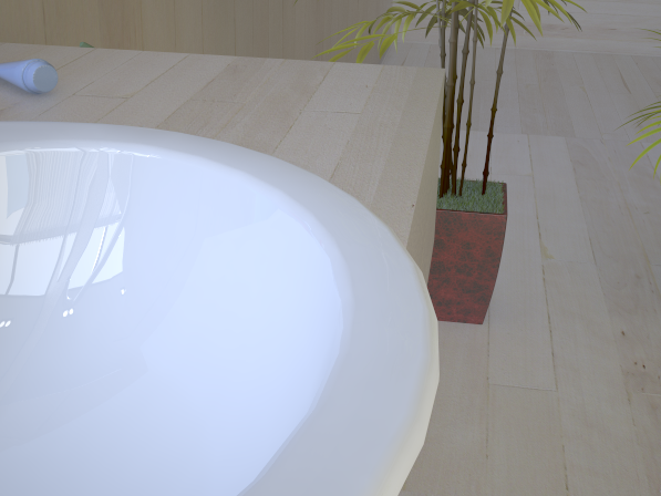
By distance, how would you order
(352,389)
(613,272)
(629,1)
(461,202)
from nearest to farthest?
(352,389) → (461,202) → (613,272) → (629,1)

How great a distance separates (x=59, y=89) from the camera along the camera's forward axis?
2.67 ft

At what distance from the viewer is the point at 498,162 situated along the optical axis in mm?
3133

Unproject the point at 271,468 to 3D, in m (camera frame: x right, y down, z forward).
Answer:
(-0.02, 0.07, 0.33)

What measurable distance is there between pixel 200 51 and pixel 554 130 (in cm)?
276

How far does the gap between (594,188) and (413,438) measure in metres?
2.69

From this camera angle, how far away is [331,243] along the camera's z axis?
50cm

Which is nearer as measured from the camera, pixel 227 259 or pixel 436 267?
pixel 227 259

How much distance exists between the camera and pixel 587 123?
4.54 metres

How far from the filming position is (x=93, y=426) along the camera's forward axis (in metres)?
0.58

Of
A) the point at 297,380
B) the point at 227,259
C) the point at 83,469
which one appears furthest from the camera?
the point at 227,259

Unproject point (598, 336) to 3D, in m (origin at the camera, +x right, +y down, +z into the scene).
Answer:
(0.57, 0.18, 2.07)

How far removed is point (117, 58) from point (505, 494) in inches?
39.1

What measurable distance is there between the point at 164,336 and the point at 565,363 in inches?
58.6

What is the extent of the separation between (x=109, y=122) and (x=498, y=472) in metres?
1.11

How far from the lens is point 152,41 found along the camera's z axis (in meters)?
1.69

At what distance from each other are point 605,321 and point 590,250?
39 centimetres

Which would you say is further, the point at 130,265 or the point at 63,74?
the point at 63,74

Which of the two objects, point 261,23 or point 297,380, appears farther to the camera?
point 261,23

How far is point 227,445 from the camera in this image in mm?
501

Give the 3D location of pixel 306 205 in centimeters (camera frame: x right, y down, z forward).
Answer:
(-1, -2, 55)

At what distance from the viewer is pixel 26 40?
1.22 metres

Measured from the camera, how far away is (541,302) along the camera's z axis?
7.26 feet
